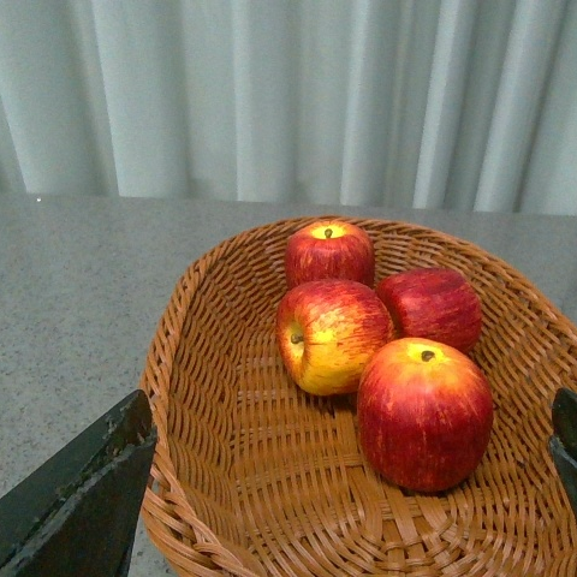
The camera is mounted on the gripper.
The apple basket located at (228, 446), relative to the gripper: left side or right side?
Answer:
Going by the photo, left.
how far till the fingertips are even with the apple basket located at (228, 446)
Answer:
0.107 m or so.
